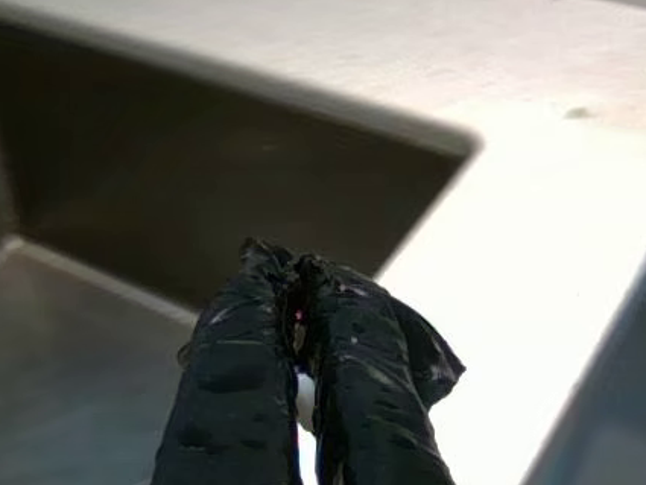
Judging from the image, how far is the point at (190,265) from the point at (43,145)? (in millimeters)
145 mm.
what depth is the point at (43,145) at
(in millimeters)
738 mm.
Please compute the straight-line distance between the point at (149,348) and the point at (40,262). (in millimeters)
137 mm.
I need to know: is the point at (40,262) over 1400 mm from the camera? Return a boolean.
False
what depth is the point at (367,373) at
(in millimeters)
112 mm.
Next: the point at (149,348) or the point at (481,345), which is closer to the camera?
The point at (481,345).
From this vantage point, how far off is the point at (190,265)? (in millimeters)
723 mm.
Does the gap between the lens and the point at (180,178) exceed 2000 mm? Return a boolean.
False
